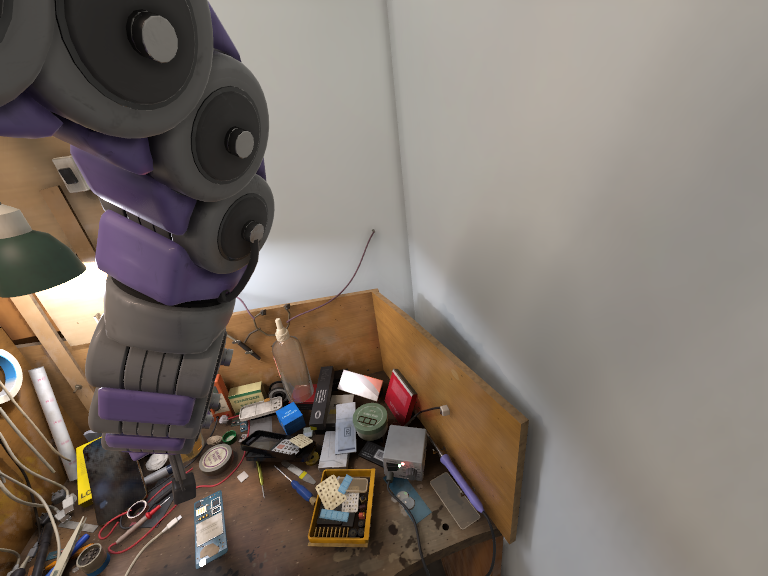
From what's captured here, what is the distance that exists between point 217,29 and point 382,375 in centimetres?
73.6

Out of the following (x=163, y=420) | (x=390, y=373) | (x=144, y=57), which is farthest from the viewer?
(x=390, y=373)

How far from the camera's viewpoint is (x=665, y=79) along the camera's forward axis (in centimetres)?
18.2

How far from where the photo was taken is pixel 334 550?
51.2 centimetres

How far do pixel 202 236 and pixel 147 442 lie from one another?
23.1 cm

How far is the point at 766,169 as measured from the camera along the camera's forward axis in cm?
15.0

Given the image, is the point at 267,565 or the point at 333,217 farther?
the point at 333,217

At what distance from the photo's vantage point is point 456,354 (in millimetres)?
625

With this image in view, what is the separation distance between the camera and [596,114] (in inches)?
9.00

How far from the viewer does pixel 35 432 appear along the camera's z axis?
2.068 feet

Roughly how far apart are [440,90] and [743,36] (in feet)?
1.161

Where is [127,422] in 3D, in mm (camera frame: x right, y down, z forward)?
(-219, 115, 299)

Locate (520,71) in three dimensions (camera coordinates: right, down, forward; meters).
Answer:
(0.114, -0.181, 0.294)

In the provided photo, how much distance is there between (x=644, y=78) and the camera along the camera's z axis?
193 millimetres

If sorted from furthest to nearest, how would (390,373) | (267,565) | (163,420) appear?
(390,373) > (267,565) > (163,420)

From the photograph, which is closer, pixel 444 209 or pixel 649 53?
pixel 649 53

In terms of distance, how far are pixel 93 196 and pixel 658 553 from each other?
0.793 m

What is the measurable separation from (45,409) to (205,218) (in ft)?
2.348

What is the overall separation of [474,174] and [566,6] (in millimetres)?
188

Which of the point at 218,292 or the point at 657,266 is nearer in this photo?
the point at 657,266

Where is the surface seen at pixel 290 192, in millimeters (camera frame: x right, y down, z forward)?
(-186, -190, 698)

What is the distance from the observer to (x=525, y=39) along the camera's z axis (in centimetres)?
28.0

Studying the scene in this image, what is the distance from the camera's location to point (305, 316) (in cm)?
73.1
